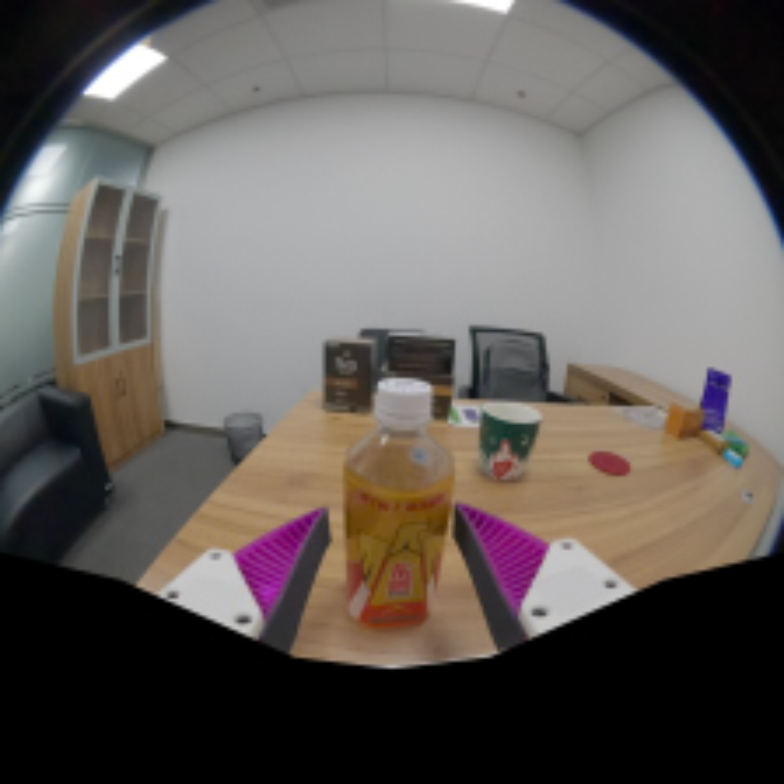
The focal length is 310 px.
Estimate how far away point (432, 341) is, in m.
0.59
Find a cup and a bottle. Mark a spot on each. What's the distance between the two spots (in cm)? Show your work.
Cup: pixel (509, 442), depth ≈ 37.5 cm
Bottle: pixel (400, 512), depth ≈ 14.7 cm
Gap across the image ≈ 14.7 cm
Depth gap = 37.5 − 14.7 = 22.8 cm
Total distance = √(gap across the image² + depth gap²) = √(14.7² + 22.8²) = 27.1 cm
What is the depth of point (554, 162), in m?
1.41
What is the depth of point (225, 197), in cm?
149.9
